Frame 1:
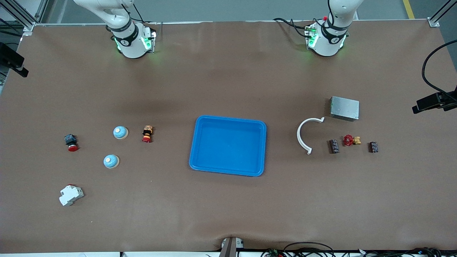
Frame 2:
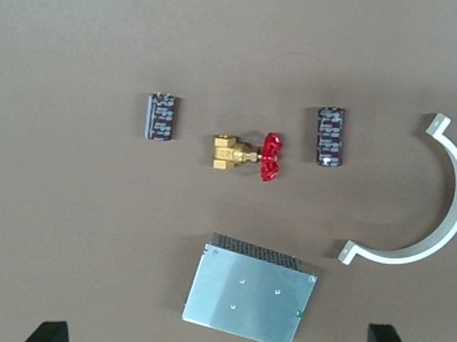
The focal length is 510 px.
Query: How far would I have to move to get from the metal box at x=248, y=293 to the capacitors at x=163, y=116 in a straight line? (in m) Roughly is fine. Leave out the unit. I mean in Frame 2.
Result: 0.22
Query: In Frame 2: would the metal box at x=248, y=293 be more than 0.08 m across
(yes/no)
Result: Yes
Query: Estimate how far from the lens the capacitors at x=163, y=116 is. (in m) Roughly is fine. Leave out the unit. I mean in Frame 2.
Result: 0.53
